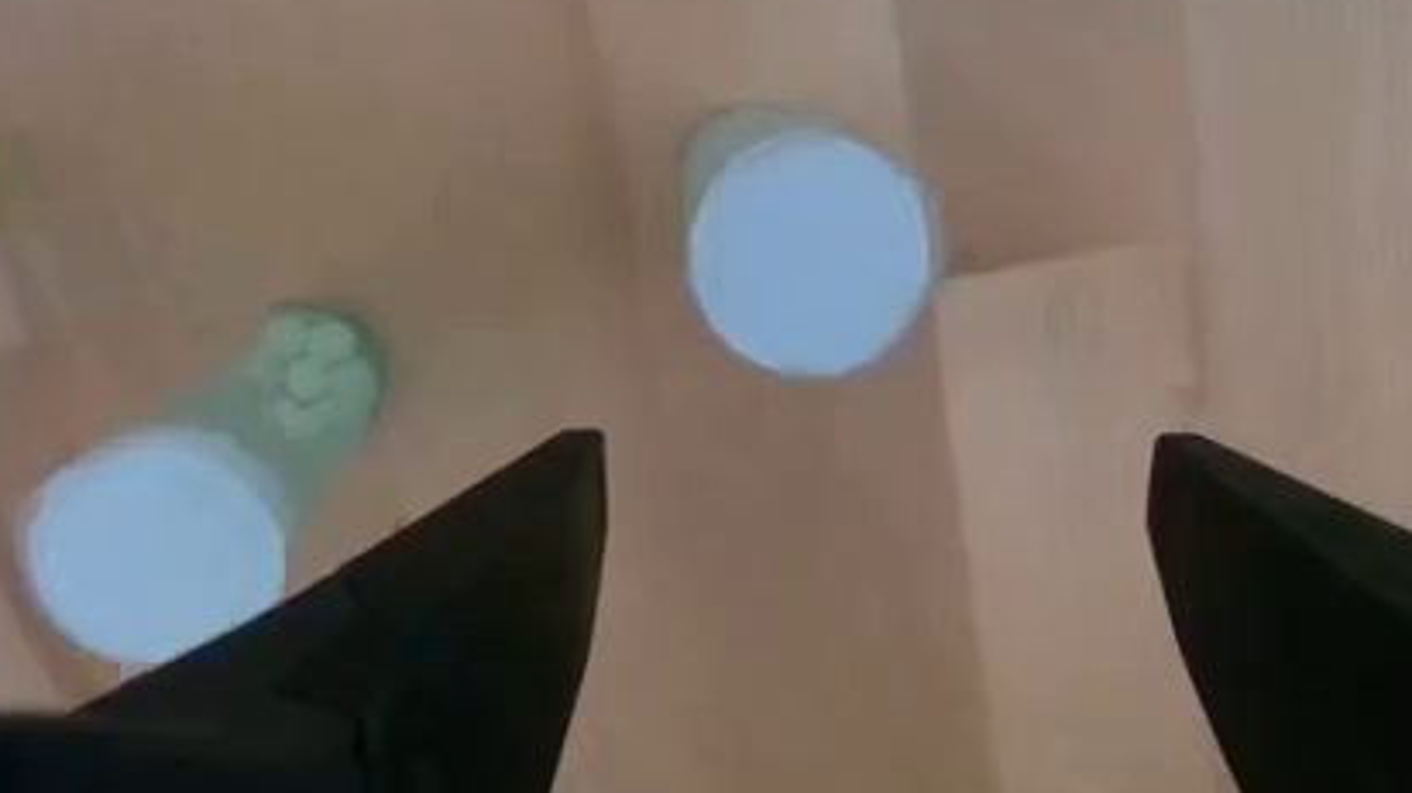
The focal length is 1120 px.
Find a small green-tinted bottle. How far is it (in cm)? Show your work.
Location: (809, 245)
Edges: (685, 242), (936, 242)
Apparent size = 936 - 685 = 251 px
True size ~ 2.5 cm
Distance from the camera = focal length * true size / apparent size = 1120 * 2.5 / 251 = 11.2 cm
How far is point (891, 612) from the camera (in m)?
0.202
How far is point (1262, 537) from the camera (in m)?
0.083
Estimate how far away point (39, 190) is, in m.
0.161
